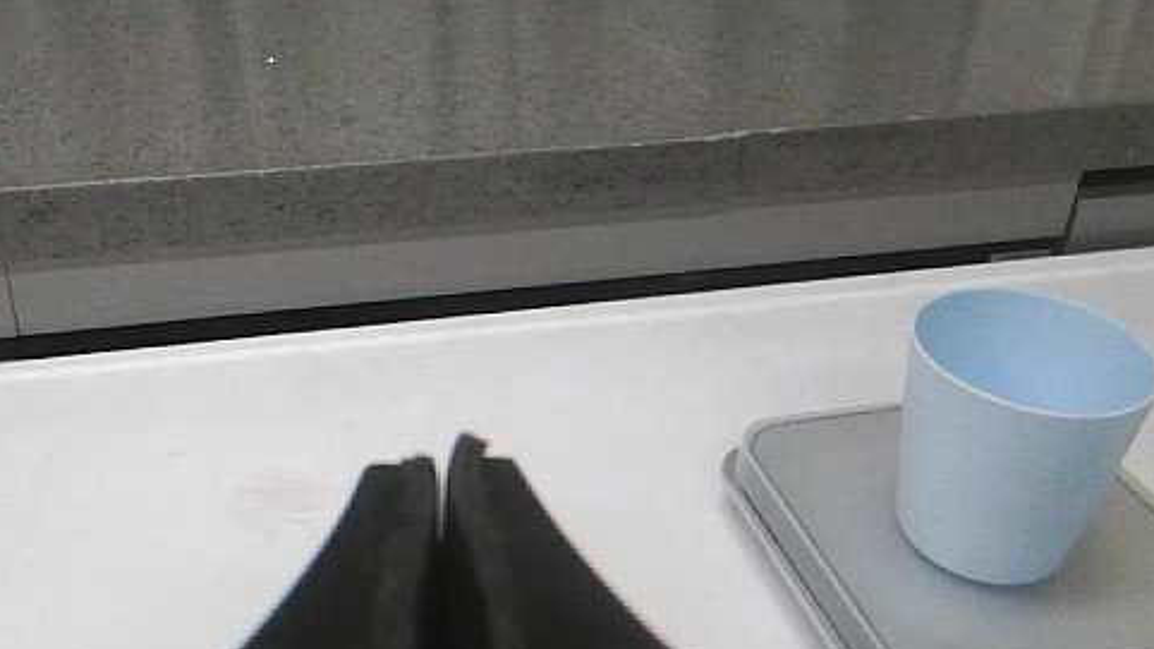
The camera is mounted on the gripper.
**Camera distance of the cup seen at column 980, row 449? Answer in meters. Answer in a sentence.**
The cup seen at column 980, row 449 sits 0.377 m from the camera.

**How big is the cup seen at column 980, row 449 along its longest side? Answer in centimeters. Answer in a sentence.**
Judging from the image, the cup seen at column 980, row 449 is about 10.1 cm long.

